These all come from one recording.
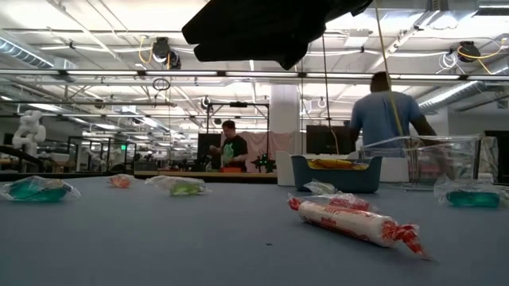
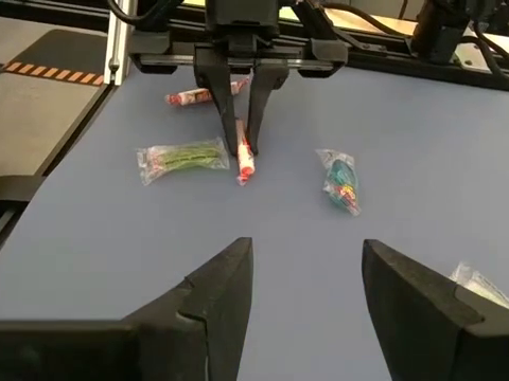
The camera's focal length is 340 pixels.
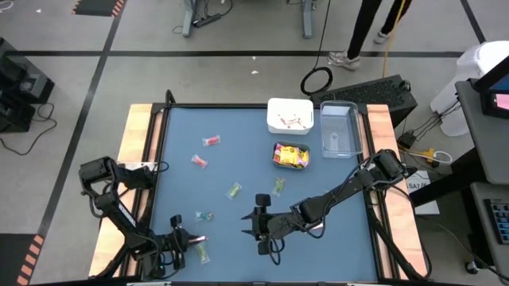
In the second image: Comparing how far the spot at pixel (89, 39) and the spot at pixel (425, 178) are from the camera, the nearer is the spot at pixel (425, 178).
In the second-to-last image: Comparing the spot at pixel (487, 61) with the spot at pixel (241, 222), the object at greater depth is the spot at pixel (487, 61).
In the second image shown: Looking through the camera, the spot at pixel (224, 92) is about 28.6 cm away.
